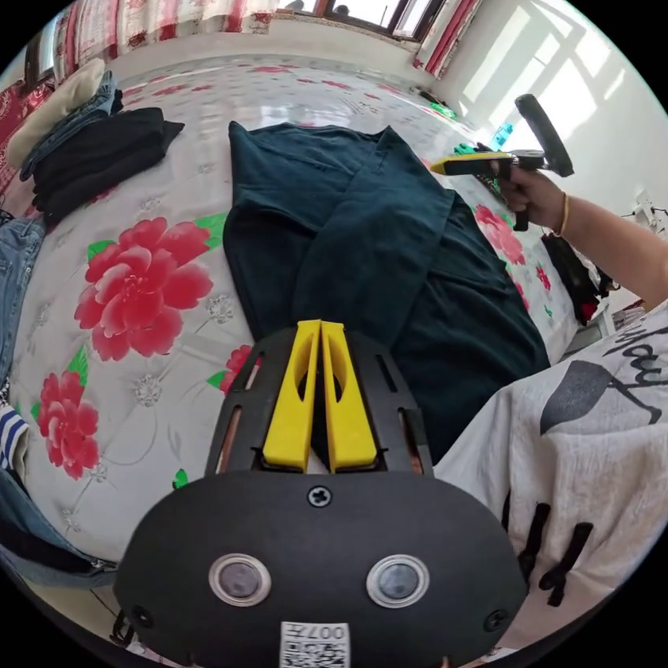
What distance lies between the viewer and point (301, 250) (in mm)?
252

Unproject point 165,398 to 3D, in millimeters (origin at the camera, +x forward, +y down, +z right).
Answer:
(176, 65, -165)

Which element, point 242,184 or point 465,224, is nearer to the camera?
point 242,184

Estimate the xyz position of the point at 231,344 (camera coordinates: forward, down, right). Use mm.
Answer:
(209, 11, -103)

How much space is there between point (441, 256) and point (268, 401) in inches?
13.88

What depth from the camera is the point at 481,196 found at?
1.686ft

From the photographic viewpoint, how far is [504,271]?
374mm

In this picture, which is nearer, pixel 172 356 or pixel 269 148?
pixel 172 356

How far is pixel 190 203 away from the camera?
0.810 ft

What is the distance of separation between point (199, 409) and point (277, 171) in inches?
13.91

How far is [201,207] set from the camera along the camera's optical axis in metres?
0.249

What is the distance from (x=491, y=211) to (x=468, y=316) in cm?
45.4

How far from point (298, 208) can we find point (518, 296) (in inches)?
17.85

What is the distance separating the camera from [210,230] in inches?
9.47

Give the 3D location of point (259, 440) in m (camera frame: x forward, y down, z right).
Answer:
(0.064, 0.034, -0.023)

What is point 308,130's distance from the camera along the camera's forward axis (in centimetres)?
37.8

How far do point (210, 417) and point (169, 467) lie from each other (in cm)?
7.0

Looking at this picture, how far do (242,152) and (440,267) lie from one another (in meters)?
0.368

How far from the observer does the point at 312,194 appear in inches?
11.57

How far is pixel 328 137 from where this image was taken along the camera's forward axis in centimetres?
38.2

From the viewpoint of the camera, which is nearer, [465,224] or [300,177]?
[300,177]

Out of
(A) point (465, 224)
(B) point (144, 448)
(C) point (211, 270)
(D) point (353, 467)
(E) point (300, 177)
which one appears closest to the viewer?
(D) point (353, 467)

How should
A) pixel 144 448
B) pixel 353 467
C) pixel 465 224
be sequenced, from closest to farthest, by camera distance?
pixel 353 467 → pixel 144 448 → pixel 465 224
